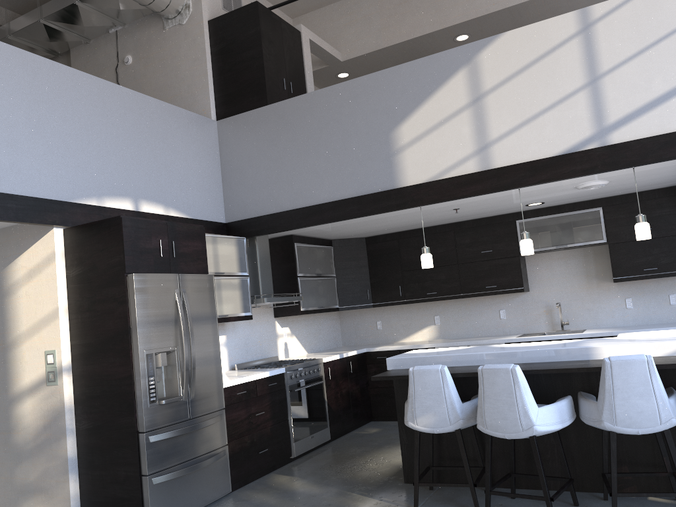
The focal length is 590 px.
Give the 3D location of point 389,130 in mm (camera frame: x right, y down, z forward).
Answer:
(460, -1189, 5266)

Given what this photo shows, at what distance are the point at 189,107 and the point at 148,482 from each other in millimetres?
3989

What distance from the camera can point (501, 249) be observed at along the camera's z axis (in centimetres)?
674

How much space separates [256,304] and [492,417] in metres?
2.87

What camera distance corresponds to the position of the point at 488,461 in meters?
3.60

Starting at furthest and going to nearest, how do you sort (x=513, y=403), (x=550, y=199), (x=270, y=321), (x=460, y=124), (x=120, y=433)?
(x=270, y=321), (x=550, y=199), (x=460, y=124), (x=120, y=433), (x=513, y=403)

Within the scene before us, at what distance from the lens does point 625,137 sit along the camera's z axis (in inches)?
172

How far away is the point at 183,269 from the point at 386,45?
14.3 ft

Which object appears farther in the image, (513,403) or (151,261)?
(151,261)

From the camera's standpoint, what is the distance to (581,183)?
5.30m

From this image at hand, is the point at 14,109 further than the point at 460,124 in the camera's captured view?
No

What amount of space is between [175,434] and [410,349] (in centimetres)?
340

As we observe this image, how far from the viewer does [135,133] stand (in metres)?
5.16

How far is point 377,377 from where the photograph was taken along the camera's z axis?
4.20 meters

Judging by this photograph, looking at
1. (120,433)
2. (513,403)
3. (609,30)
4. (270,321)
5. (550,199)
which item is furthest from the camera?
(270,321)

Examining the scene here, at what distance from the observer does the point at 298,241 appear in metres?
6.69

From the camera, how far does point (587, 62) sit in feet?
14.8

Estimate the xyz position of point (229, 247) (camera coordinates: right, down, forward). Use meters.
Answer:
(-1.03, -0.14, 5.56)

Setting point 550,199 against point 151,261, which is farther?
point 550,199

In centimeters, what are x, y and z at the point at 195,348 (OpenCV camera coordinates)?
(-109, 66, 448)

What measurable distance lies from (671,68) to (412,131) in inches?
78.5

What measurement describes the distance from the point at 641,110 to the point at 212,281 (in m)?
3.53

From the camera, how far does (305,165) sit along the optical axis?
18.6 feet
